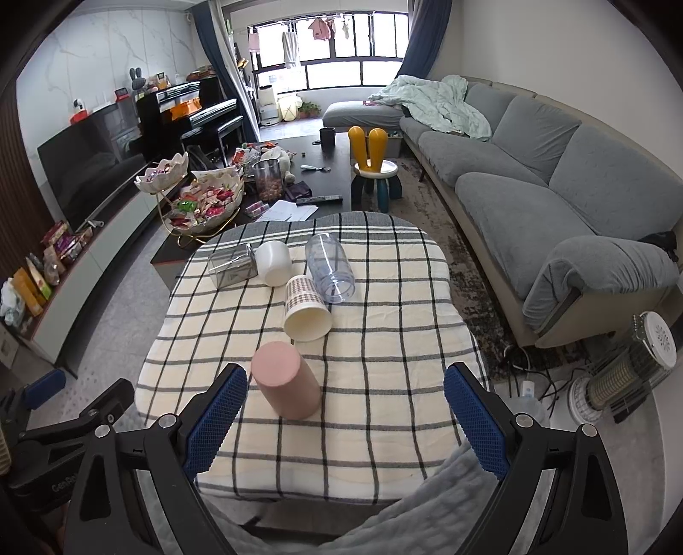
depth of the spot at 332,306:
45.4 cm.
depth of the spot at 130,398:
12.1 cm.
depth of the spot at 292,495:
26.1 cm.
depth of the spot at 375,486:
26.1 cm.
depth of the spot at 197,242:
76.8 cm.
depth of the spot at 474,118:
153.6 cm.
